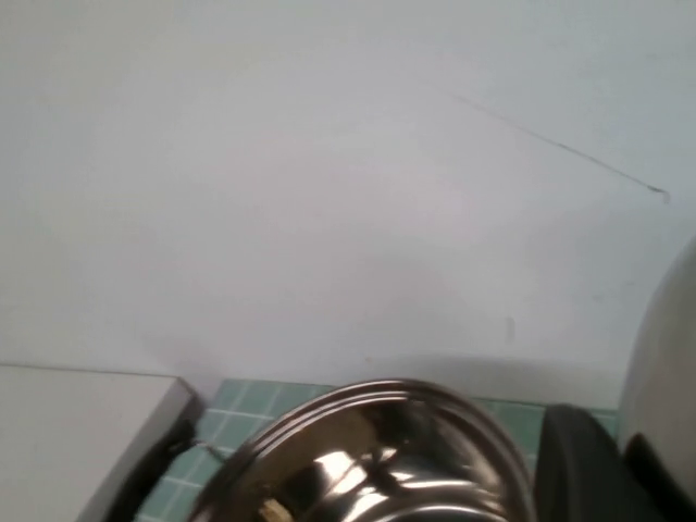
**So how far away from us is the lid @ (424,457) in this picture, in cm? Roughly is fine.**
45cm.

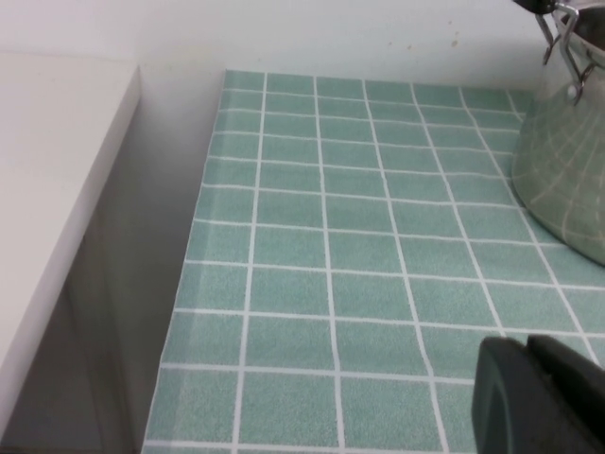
**So how far away from us is the pot @ (567,161) in this picture, in cm? Roughly is fine.**
38cm.

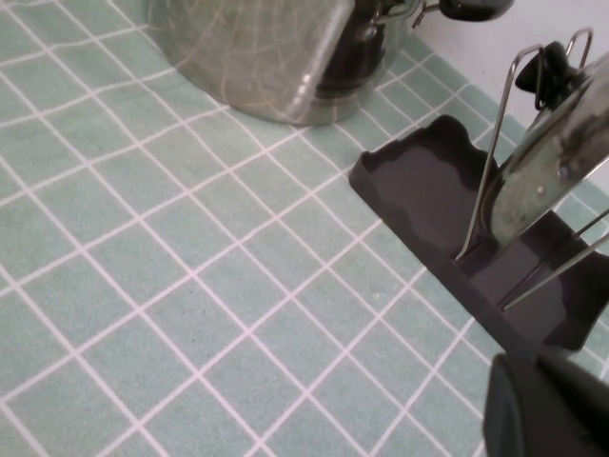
**So how far away from us is the rack tray @ (448,210) in this picture, in cm? Roughly is fine.**
47cm.

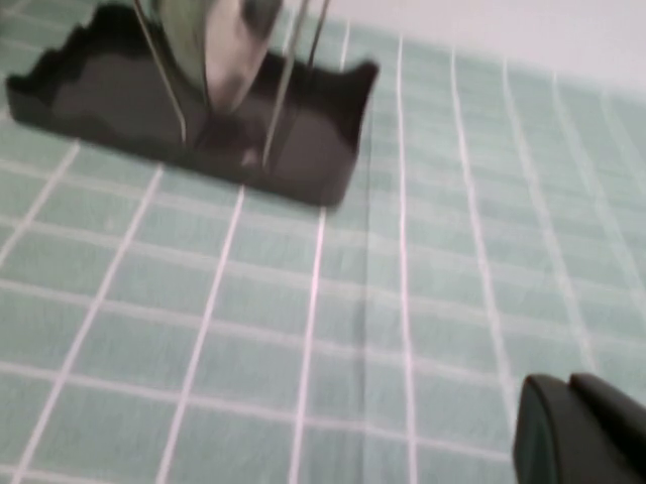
**So how far away from us is the spot at pixel (474,321) in this picture, in cm? Roughly is fine.**
32cm.

